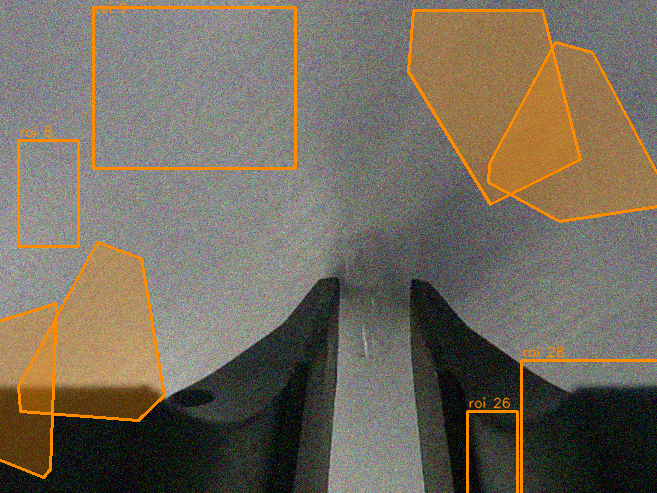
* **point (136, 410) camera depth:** 3.8 cm
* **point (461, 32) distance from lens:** 12.1 cm
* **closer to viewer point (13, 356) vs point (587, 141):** Point (587, 141)
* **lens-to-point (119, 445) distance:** 3.6 cm
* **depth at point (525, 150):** 13.0 cm
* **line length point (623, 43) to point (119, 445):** 12.6 cm
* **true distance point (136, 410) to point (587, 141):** 12.1 cm
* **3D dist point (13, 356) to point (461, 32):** 16.5 cm
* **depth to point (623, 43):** 11.6 cm
